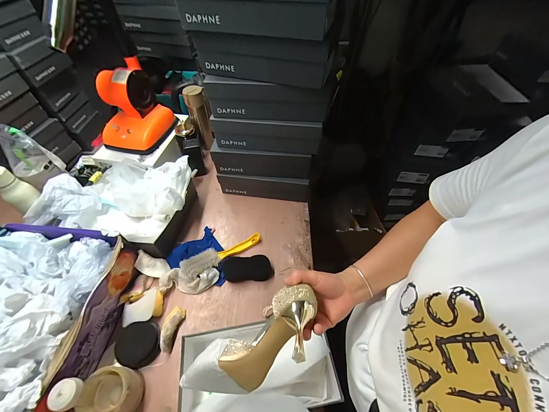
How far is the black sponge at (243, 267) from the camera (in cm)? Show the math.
Edge pixels: (219, 270), (273, 267)
True span parallel to the image plane ~ 14.8 cm
Span in the image = sqrt((273 - 219)**2 + (270 - 267)**2) = 54 px
Focal length ~ 240 px
Depth = focal length * true span / span in the image = 240 * 14.8 / 54 = 65.8 cm
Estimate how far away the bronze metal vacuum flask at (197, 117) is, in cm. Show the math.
Edge pixels: (190, 85), (209, 149)
True span parallel to the image plane ~ 25.2 cm
Span in the image = sqrt((209 - 190)**2 + (149 - 85)**2) = 67 px
Depth = focal length * true span / span in the image = 240 * 25.2 / 67 = 90.3 cm
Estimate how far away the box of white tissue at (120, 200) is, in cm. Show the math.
Edge pixels: (47, 182), (185, 217)
True span parallel to the image plane ~ 43.1 cm
Span in the image = sqrt((185 - 47)**2 + (217 - 182)**2) = 142 px
Depth = focal length * true span / span in the image = 240 * 43.1 / 142 = 72.8 cm
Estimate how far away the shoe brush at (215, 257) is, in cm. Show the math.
Edge pixels: (181, 273), (260, 236)
True span parallel to the image plane ~ 24.8 cm
Span in the image = sqrt((260 - 181)**2 + (273 - 236)**2) = 87 px
Depth = focal length * true span / span in the image = 240 * 24.8 / 87 = 68.4 cm
